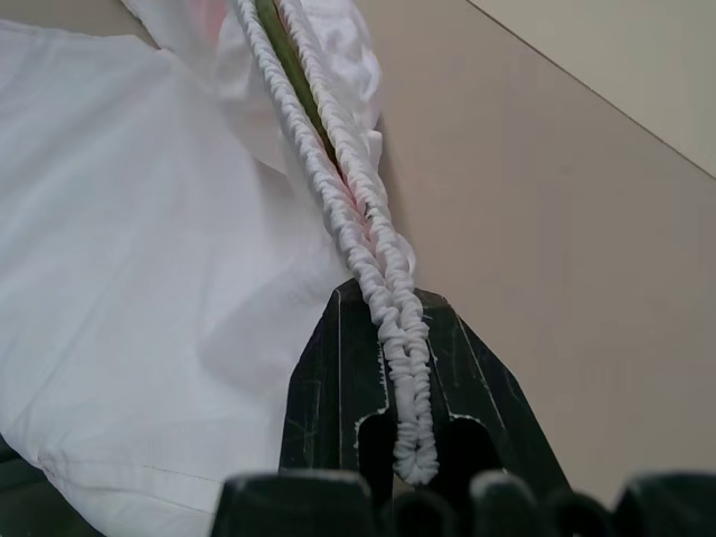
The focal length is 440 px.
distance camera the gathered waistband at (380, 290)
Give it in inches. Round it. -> 3 in.
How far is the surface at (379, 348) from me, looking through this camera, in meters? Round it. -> 0.06 m.
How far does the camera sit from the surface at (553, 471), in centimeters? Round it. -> 6 cm.
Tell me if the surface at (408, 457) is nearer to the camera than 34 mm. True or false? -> False.
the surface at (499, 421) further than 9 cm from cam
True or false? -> False.
